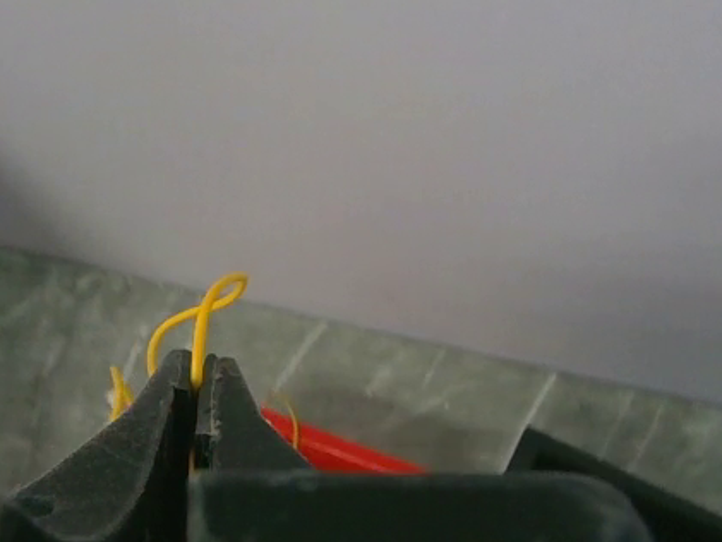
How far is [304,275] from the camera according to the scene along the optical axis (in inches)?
18.85

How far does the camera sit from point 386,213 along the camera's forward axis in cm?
40.3

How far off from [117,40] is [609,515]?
0.346 metres

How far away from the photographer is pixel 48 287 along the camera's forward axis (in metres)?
0.534

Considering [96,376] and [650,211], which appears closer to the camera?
[650,211]

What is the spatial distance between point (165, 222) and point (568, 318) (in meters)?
0.248

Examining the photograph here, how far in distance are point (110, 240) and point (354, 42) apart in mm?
271

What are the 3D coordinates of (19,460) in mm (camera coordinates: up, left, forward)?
(-128, 230, 469)

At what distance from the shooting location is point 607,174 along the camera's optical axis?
13.42 inches

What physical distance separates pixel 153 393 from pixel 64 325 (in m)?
0.445

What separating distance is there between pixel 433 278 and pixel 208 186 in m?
0.141

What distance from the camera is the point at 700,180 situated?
13.11 inches

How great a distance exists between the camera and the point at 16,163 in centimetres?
45.0

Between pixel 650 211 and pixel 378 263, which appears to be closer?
pixel 650 211

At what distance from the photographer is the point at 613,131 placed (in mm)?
319

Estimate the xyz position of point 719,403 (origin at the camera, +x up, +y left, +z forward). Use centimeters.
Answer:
(-8.0, -21.0, 48.4)

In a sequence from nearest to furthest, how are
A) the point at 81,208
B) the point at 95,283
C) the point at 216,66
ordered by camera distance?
the point at 216,66 < the point at 81,208 < the point at 95,283

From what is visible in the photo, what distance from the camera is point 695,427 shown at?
1.565 feet

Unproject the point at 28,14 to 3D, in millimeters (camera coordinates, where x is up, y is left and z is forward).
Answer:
(122, 158, 333)

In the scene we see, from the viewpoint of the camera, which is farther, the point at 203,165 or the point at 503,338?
the point at 503,338

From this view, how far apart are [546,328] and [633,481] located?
0.345 feet

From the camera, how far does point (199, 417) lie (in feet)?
0.347

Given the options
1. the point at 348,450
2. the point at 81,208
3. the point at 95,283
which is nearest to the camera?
the point at 348,450
